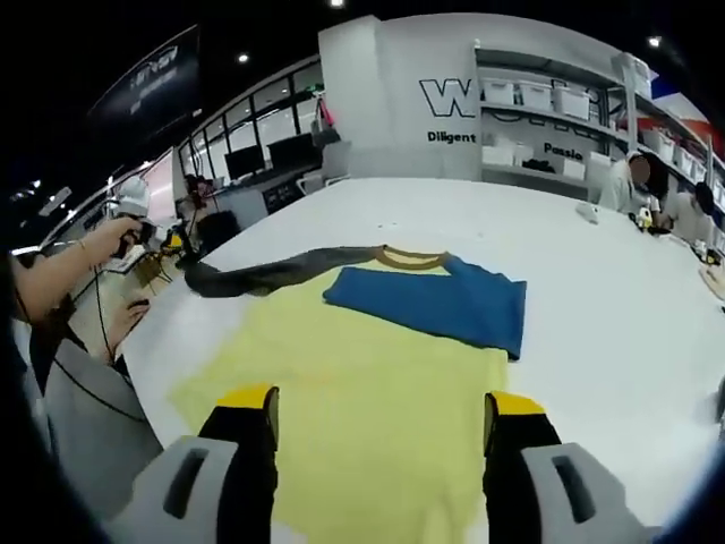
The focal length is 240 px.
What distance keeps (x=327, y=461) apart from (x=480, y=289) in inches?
10.97

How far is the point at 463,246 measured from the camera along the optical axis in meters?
0.432

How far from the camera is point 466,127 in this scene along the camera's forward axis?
6.508 feet

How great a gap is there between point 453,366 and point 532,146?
2646mm

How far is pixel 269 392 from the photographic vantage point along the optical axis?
9.1 centimetres

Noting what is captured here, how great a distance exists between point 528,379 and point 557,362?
0.049m

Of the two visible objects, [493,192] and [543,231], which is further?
[493,192]

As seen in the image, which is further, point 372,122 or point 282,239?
point 372,122

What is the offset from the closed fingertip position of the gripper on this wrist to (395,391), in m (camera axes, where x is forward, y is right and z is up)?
(0.084, 0.009, -0.047)

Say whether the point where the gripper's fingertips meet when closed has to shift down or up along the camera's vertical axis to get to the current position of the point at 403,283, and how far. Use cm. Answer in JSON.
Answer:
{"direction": "up", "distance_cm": 5.5}

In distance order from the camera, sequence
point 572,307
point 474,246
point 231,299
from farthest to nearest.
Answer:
1. point 474,246
2. point 231,299
3. point 572,307

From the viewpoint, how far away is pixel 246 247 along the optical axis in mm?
569

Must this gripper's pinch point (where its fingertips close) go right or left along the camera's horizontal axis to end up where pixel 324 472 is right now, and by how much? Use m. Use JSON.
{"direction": "left", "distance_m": 0.053}

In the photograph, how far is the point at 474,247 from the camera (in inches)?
16.68

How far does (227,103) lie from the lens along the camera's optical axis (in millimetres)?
2993

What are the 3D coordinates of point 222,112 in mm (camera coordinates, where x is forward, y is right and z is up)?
(3170, -3101, 3482)

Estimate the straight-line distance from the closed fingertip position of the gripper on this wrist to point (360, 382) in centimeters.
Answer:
10.8

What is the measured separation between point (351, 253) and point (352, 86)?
2.603 m

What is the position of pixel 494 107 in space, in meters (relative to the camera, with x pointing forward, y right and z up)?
(1.329, 0.944, 1.397)

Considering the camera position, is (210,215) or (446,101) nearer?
(446,101)

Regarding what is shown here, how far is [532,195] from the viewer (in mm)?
724

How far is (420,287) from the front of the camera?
335 mm

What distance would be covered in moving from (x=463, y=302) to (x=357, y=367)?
159 millimetres

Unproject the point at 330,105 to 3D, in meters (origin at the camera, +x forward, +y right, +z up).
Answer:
(2.112, -0.504, 2.000)

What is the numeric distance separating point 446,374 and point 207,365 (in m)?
0.299

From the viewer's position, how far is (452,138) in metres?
2.114

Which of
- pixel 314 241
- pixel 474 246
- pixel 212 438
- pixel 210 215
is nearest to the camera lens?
pixel 212 438
